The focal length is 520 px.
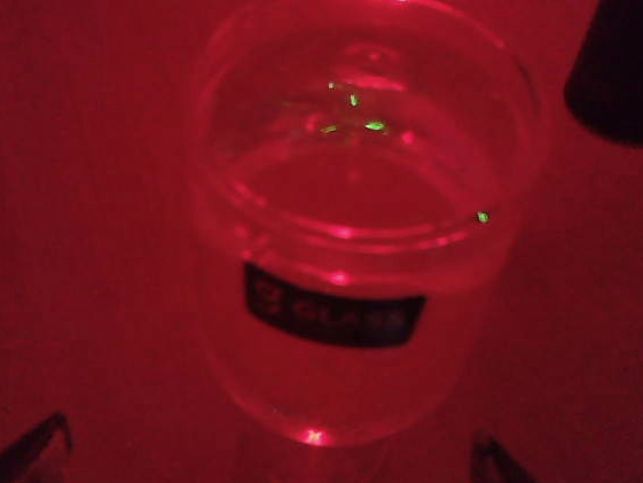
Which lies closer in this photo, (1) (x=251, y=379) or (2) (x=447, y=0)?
(1) (x=251, y=379)

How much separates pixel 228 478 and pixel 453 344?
13.8 centimetres

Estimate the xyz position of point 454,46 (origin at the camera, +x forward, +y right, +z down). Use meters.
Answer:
(0.422, 0.108, -0.158)

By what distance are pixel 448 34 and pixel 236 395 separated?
0.329 meters

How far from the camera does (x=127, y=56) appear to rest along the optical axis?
413 millimetres

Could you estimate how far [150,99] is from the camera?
38.9 centimetres

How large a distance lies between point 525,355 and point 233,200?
0.200 m

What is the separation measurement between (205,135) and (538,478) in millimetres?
292

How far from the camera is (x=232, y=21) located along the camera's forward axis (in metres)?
0.435

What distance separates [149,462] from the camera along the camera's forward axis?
26.3 cm

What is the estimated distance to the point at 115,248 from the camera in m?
0.325

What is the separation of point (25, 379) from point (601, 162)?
383mm

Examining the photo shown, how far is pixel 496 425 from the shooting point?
0.895ft

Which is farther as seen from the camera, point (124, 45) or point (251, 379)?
point (124, 45)

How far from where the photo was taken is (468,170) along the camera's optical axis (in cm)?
35.7

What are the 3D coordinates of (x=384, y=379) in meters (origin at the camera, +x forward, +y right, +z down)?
(0.284, 0.034, 0.074)

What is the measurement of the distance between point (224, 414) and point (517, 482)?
21.3cm

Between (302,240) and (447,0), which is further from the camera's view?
(447,0)

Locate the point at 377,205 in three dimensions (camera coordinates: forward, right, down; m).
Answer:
(0.340, 0.037, -0.023)

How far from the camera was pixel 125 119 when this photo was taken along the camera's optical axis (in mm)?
379

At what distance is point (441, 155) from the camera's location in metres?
0.363
